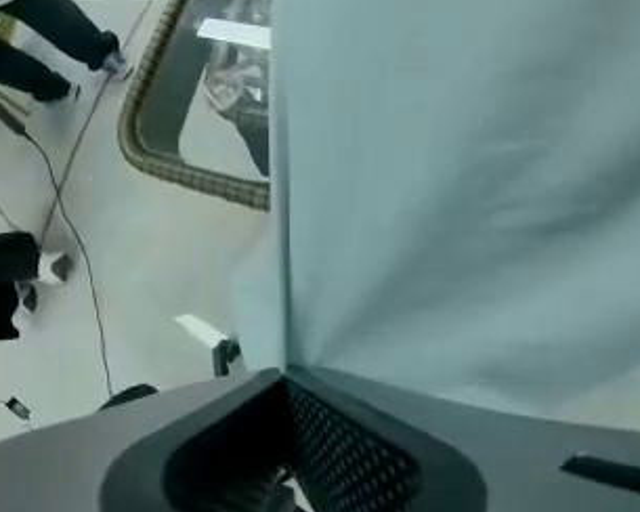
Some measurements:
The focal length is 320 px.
Nearer to camera: the spot at (202,57), or the spot at (225,307)? Answer: The spot at (202,57)
Find the depth of the spot at (105,265). Answer: ~100.8cm
does the spot at (99,61) sit closer to the lens than the spot at (72,139) does
Write 1 for yes and 0 for no. Answer: 1
What's the depth to the spot at (22,424)? Answer: ~111.6cm
Camera-to-spot at (219,307) range? Answer: ~93.3cm
What is the distance between the spot at (225,307) and the spot at (219,307), measured point to point? Answer: ~2.1cm
